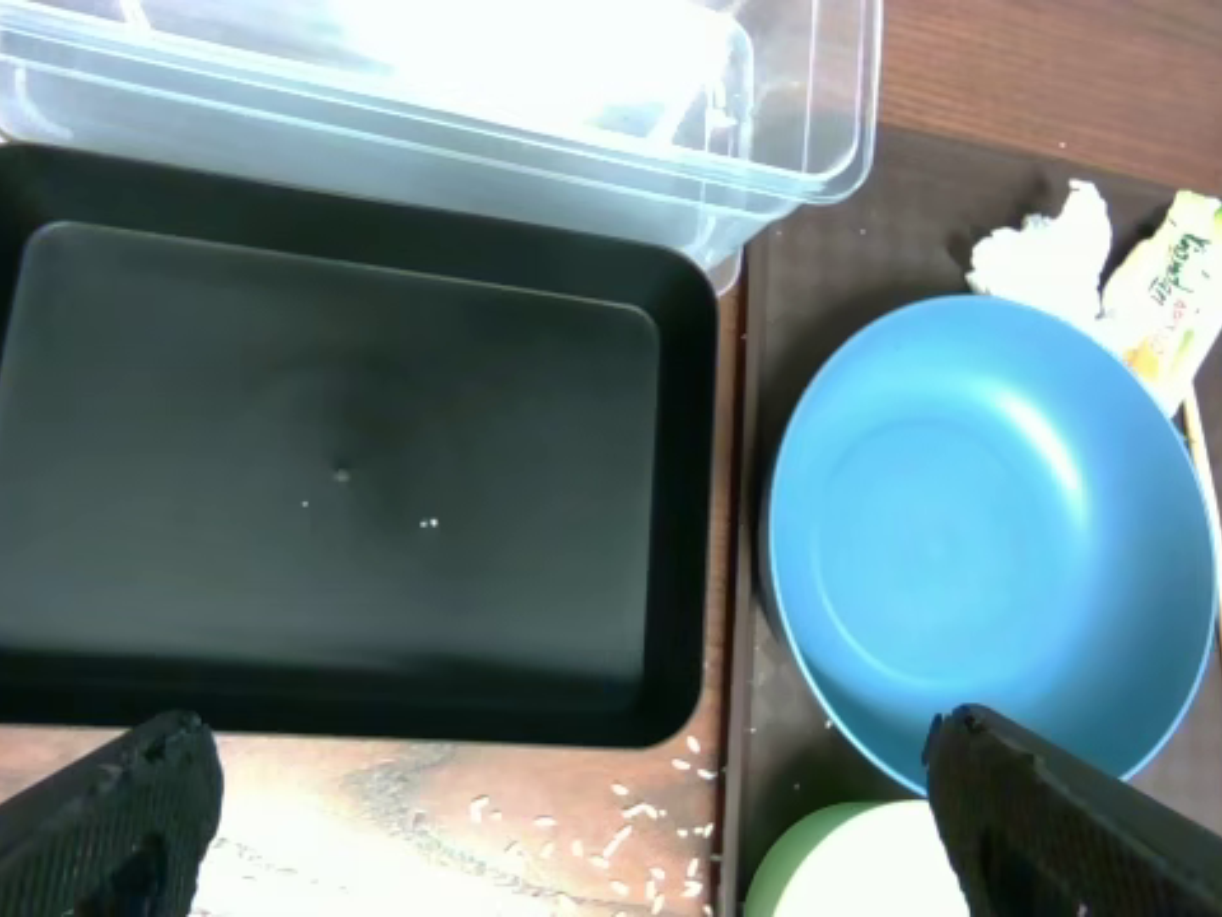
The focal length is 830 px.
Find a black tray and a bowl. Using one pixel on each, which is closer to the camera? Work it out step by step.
Black tray: pixel (294, 485), depth ≈ 31.0 cm
Bowl: pixel (989, 536), depth ≈ 36.9 cm
Comparison: 31.0 < 36.9
Answer: black tray
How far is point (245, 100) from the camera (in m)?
0.25
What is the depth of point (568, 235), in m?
0.31
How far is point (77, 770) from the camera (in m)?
0.07
